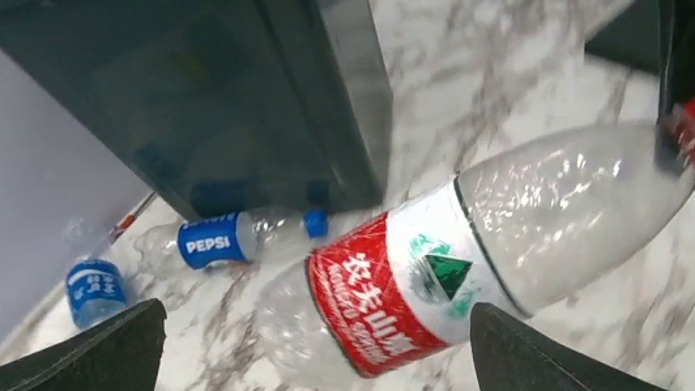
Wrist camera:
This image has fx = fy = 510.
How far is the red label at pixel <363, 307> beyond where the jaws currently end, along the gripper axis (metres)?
0.042 metres

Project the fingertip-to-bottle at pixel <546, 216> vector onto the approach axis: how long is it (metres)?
0.050 metres

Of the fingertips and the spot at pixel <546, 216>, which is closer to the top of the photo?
the spot at pixel <546, 216>

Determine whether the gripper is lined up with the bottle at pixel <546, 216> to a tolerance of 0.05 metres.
no

